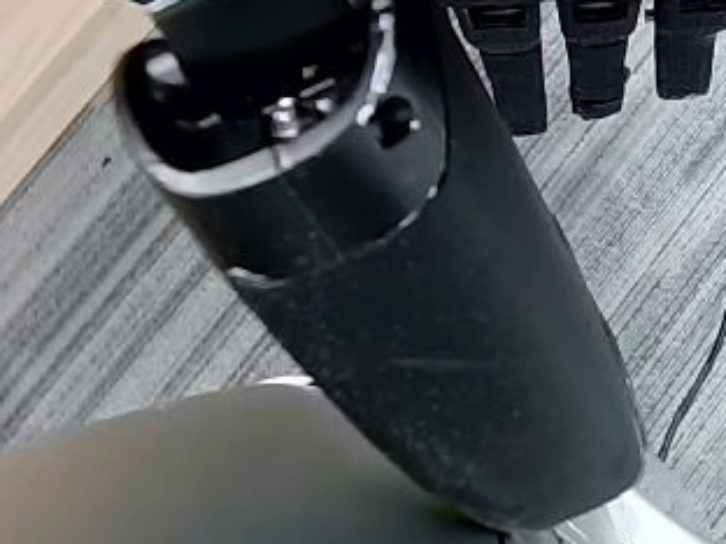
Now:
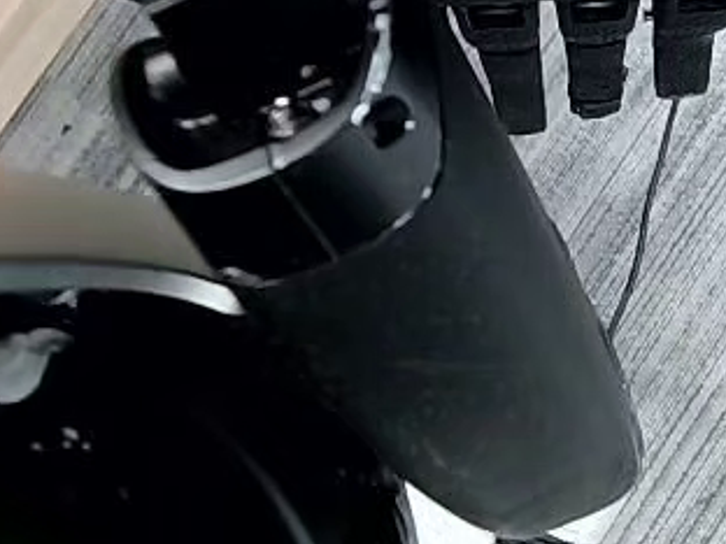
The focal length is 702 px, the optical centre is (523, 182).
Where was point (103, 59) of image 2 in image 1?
hidden
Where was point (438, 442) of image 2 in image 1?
on the gripper
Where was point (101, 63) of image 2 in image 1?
hidden
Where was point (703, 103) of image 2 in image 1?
out of view
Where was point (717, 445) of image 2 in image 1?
out of view
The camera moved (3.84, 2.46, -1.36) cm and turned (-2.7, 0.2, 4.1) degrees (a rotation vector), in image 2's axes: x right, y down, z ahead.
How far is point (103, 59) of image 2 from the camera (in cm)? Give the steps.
Match in image 1: hidden, so can't triangulate
Depth by eye ≈ 60.6 cm
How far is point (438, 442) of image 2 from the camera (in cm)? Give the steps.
Match in image 1: it moves with the camera, so can't triangulate
Depth by eye ≈ 9.8 cm
